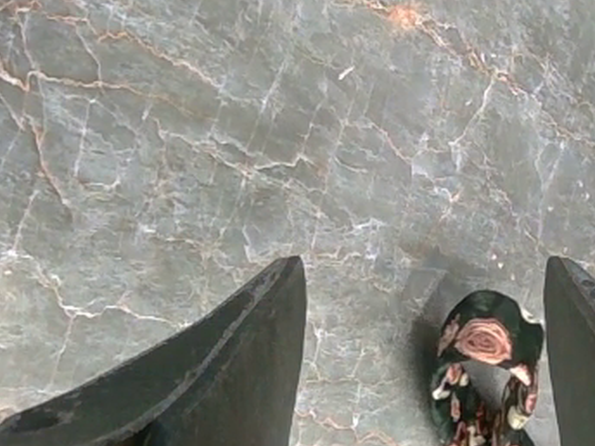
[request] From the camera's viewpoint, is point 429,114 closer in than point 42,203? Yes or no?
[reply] No
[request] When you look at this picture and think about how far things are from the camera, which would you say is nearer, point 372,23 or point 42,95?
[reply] Point 42,95, I think.
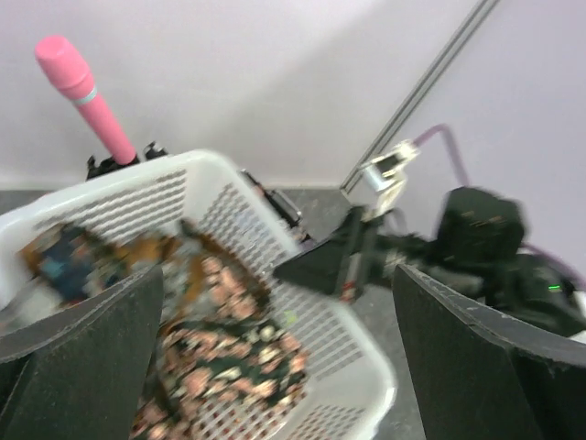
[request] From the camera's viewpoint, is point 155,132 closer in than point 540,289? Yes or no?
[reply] No
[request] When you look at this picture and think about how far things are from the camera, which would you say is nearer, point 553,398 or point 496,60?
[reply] Point 553,398, I think.
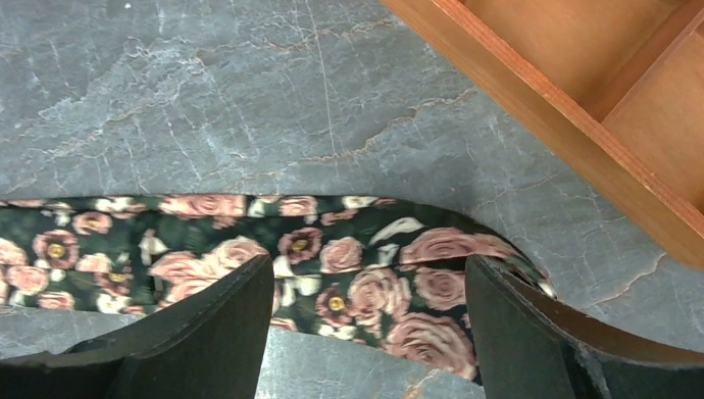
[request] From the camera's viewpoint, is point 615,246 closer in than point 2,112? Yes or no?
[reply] Yes
